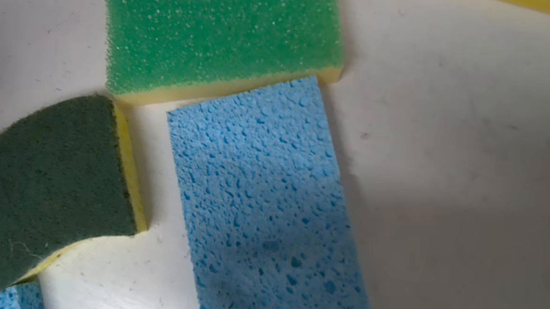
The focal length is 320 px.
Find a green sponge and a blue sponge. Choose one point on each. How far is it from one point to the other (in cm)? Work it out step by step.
Green sponge: pixel (224, 11), depth ≈ 15.3 cm
Blue sponge: pixel (274, 256), depth ≈ 14.4 cm
Difference across the image ≈ 11.1 cm
Depth difference = 15.3 - 14.4 = 0.9 cm
Distance = sqrt(difference across the image^2 + depth difference^2) = sqrt(11.1^2 + 0.9^2) = 11.1 cm
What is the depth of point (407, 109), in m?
0.16
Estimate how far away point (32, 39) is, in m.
0.19
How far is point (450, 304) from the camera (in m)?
0.14
